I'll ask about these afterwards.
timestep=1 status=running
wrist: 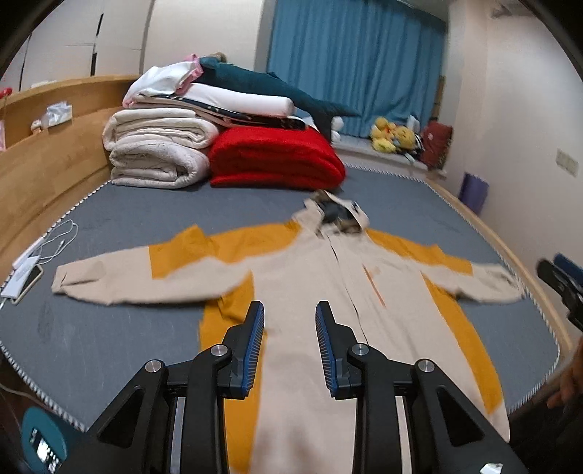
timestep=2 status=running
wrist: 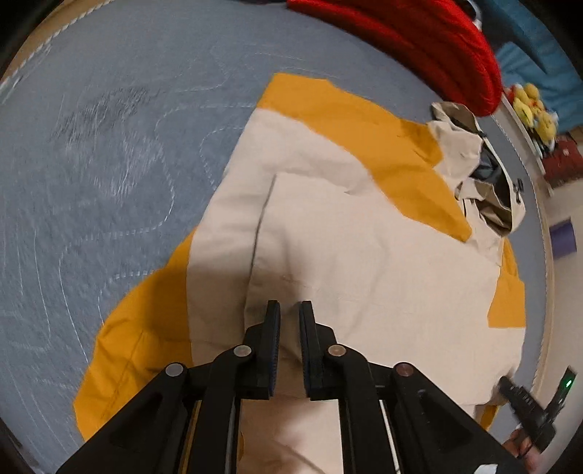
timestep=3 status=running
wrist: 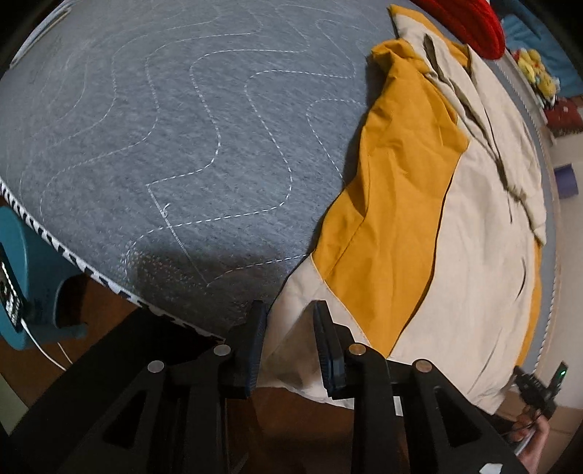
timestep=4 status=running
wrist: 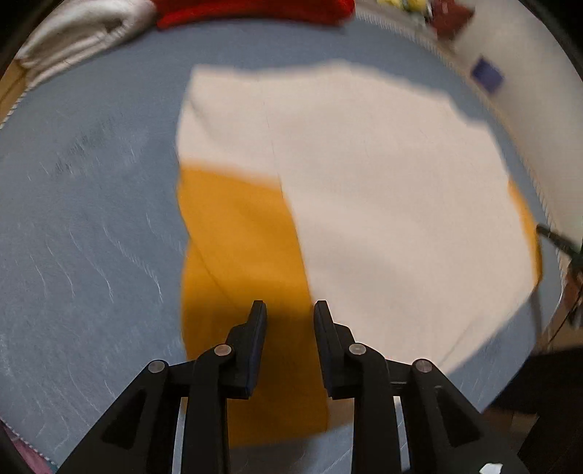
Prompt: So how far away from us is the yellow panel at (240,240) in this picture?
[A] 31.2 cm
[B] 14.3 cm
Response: [B]

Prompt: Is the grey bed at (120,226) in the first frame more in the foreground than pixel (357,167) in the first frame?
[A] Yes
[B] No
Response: [A]

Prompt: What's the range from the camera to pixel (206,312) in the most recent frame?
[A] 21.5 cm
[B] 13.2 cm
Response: [B]

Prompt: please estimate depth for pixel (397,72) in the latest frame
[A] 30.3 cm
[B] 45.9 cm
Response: [A]

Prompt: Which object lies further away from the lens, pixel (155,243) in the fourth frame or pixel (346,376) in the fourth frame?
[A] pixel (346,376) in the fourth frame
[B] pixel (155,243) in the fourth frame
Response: [B]

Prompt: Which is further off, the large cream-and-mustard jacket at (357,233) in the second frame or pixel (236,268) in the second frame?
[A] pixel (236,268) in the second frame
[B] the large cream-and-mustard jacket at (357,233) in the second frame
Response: [B]

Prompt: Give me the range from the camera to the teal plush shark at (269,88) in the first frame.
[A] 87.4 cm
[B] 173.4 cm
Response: [A]

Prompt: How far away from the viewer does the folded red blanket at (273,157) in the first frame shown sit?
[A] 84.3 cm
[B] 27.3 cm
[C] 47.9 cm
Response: [A]

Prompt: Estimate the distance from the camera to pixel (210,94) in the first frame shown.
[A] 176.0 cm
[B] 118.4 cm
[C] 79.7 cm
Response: [C]

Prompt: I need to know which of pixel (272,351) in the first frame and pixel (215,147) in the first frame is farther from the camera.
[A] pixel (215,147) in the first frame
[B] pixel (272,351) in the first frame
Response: [A]

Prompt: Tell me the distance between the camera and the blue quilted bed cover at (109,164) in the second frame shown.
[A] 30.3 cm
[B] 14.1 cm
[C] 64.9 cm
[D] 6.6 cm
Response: [B]

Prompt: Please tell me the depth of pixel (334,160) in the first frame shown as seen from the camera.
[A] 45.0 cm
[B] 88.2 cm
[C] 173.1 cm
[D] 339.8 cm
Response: [B]

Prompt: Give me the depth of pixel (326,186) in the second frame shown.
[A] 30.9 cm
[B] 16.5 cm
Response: [B]

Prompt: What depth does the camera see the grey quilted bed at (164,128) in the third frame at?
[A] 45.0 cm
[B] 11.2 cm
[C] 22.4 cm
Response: [B]

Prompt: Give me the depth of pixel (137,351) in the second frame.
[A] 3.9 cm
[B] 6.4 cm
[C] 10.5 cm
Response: [C]

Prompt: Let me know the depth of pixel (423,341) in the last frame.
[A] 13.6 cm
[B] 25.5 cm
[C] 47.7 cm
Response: [A]

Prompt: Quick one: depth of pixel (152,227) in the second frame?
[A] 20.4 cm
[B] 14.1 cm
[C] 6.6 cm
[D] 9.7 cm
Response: [B]

